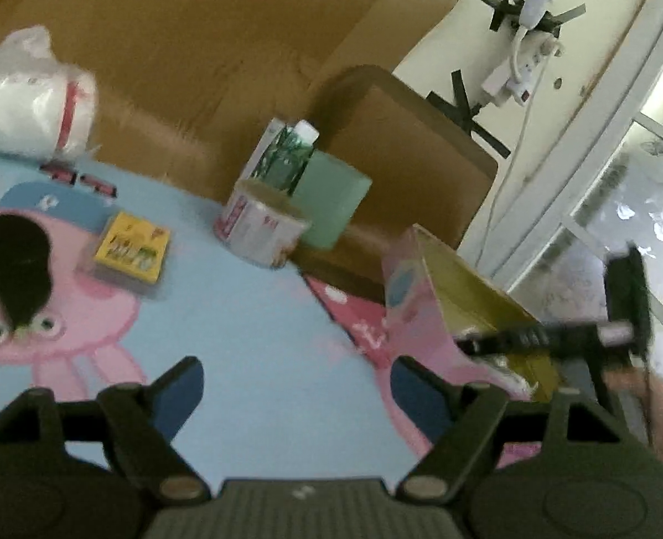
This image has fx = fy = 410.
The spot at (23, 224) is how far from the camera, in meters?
0.195 m
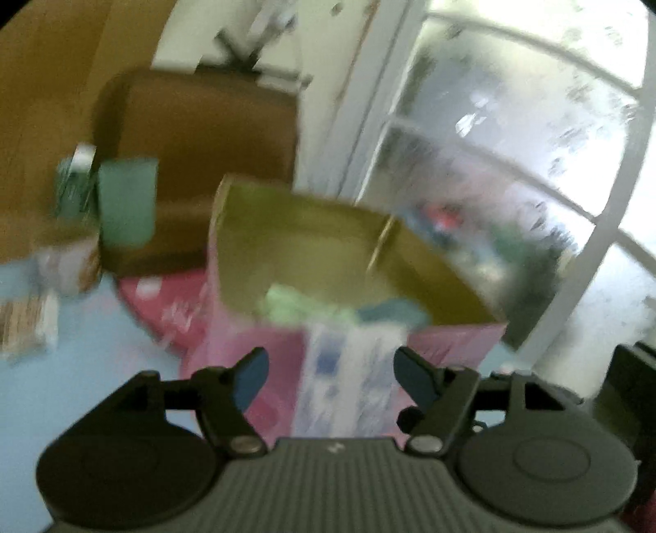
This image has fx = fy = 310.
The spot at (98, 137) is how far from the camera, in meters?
0.266 m
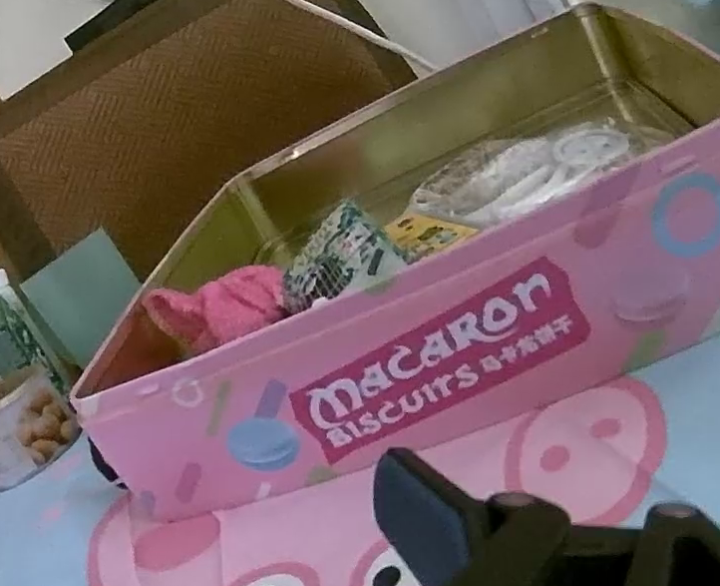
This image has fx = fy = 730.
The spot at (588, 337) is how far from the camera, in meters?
0.236 m
